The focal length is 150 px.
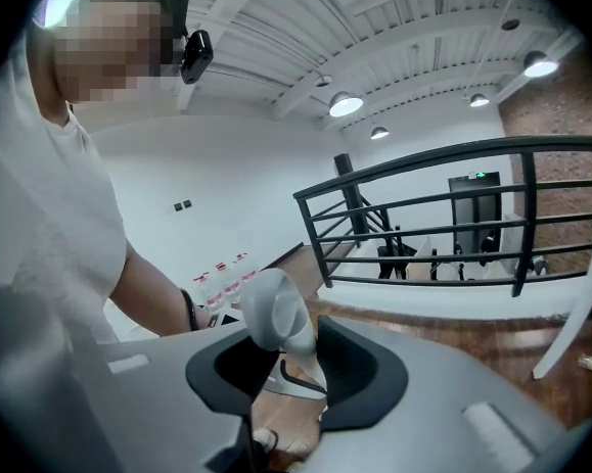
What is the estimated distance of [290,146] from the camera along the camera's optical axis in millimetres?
2960

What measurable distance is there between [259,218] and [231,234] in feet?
1.73

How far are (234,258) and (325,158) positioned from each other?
338.8cm

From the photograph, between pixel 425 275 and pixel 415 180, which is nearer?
pixel 425 275

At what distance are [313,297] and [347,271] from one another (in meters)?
0.43

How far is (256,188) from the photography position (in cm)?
237.3

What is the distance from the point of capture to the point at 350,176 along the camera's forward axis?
3.049 feet

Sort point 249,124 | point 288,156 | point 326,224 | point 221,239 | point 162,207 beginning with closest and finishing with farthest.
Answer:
1. point 162,207
2. point 221,239
3. point 249,124
4. point 288,156
5. point 326,224

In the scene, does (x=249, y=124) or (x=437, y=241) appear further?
(x=437, y=241)

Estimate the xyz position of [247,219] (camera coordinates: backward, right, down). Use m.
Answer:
(-2.249, -0.718, -0.262)

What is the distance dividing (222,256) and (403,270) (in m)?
3.77

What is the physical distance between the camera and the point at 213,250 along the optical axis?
6.081ft

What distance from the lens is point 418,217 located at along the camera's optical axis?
4138 mm

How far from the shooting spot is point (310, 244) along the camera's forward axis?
310.5 cm

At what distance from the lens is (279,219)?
266.3cm

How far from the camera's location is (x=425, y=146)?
3.21m

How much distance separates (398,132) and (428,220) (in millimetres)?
2838

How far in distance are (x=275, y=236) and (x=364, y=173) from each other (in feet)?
6.26

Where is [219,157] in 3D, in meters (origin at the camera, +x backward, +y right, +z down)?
(-1.970, -1.103, -1.139)

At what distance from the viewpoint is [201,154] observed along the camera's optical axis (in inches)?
70.67

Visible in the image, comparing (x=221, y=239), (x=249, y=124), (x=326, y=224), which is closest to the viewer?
(x=221, y=239)

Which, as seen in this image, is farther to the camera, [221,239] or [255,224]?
[255,224]

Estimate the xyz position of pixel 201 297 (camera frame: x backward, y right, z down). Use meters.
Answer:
(-1.570, -1.100, 0.711)
